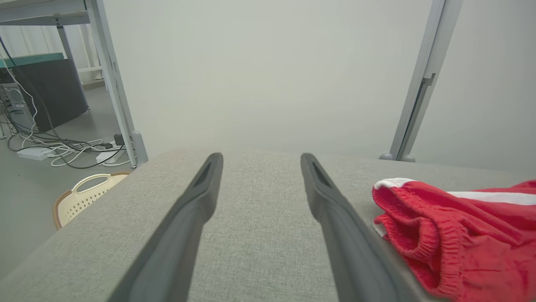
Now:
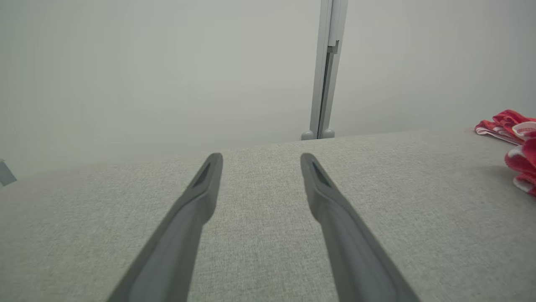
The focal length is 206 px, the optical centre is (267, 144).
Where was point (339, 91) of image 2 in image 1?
[427, 121]
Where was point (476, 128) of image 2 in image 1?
out of view
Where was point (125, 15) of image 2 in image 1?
[255, 41]
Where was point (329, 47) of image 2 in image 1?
[424, 78]
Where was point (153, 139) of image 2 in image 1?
[250, 137]
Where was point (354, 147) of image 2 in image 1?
[442, 174]
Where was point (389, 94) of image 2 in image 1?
[482, 131]
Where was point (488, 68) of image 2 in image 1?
out of view
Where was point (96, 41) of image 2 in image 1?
[230, 58]
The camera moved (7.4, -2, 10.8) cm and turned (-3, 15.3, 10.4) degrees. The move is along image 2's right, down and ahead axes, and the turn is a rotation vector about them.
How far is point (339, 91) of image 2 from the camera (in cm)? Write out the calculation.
In image 1: (427, 121)
Lens distortion: small
With the camera's turn undone = (427, 121) rotated by (3, -15.3, -10.4) degrees = (347, 94)
Shift in x = 347 - 339 = 8 px, too small to triangulate
Estimated depth ≈ 62.6 cm
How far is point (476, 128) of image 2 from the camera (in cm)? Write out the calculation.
In image 1: out of view, so can't triangulate
Estimated depth ≈ 39.0 cm
